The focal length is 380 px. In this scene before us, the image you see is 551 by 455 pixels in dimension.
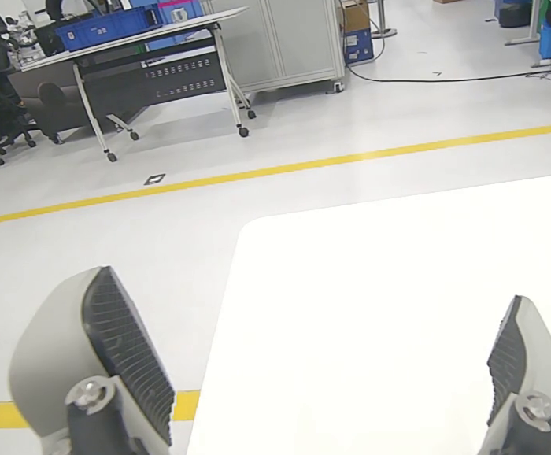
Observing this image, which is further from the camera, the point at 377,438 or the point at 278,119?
the point at 278,119

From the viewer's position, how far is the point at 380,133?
8.118ft

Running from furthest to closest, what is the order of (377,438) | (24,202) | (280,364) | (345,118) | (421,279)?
(24,202) > (345,118) > (421,279) > (280,364) > (377,438)

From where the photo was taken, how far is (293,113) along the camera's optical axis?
3167mm

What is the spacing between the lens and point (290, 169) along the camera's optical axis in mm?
2386

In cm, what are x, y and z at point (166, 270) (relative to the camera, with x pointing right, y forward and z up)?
(-52.2, 188.5, -20.9)

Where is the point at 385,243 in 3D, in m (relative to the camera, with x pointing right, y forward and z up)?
(0.127, 0.428, -0.018)

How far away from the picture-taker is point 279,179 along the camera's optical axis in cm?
232.3

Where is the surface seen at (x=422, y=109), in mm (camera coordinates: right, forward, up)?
(1015, 2611, 819)

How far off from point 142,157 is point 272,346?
3.146 metres

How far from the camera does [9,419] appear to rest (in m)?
1.386

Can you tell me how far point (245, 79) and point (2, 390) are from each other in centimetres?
287.6

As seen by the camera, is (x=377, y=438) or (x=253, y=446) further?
(x=253, y=446)

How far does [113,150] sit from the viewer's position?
357.7 cm

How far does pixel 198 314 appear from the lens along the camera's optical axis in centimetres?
157.8

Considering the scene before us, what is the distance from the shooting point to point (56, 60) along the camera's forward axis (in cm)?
322.3

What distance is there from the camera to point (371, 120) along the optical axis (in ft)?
8.765

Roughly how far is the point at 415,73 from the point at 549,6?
1.060 meters

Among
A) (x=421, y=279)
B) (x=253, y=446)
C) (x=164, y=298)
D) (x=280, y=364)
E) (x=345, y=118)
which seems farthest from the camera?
(x=345, y=118)

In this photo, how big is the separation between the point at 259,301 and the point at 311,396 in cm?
13.1

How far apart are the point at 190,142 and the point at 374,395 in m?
3.151

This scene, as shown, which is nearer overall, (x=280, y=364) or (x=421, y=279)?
(x=280, y=364)

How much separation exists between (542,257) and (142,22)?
3.360 metres
